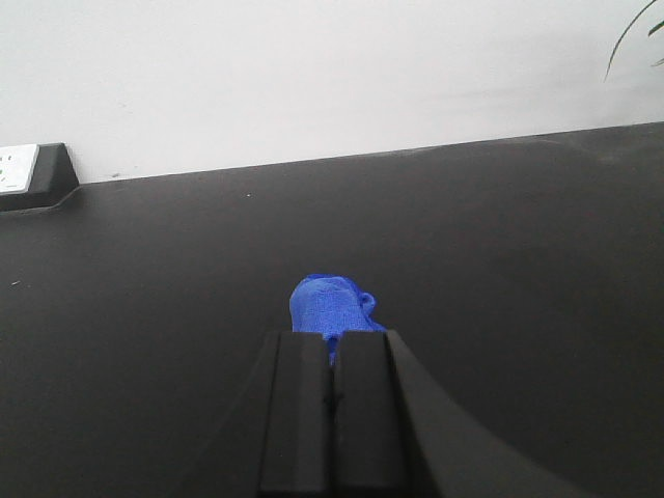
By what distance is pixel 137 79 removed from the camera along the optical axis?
74.6cm

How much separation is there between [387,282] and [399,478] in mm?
390

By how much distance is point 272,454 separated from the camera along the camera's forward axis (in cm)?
7.7

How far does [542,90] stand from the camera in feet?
2.573

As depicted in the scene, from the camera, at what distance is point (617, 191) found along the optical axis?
1.960ft

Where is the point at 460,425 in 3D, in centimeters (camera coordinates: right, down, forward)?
(2.0, 3.1, 8.2)

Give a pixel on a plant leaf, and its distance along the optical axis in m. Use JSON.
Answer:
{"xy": [629, 31], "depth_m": 0.749}

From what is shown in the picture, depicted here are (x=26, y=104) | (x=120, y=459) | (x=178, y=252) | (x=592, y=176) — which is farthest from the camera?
(x=26, y=104)

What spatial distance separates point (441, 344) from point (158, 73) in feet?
1.907

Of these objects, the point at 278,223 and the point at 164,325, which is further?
the point at 278,223

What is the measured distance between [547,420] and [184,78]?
0.649m

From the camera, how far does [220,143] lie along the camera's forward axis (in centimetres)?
79.5

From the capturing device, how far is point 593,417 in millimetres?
313

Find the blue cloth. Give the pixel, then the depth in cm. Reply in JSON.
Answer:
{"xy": [328, 306], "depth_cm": 36.1}

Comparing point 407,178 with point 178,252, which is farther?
point 407,178

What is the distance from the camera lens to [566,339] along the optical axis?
377 millimetres

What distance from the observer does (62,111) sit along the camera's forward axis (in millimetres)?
761

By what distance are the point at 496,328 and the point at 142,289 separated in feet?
1.065

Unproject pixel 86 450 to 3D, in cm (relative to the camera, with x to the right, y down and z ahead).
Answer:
(-15.3, 13.6, 32.4)
